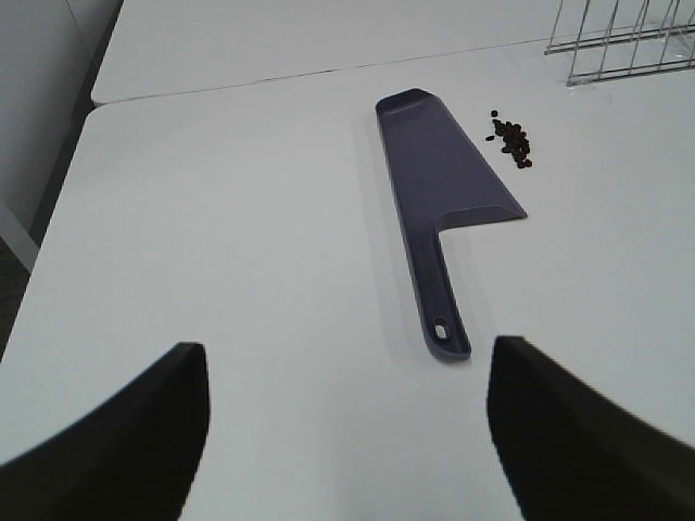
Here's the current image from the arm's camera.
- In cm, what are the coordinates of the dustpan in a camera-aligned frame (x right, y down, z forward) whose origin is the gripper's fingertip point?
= (8.2, -8.0, 37.0)
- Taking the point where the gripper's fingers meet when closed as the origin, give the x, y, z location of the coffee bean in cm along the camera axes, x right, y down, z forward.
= (16.0, -12.4, 39.8)
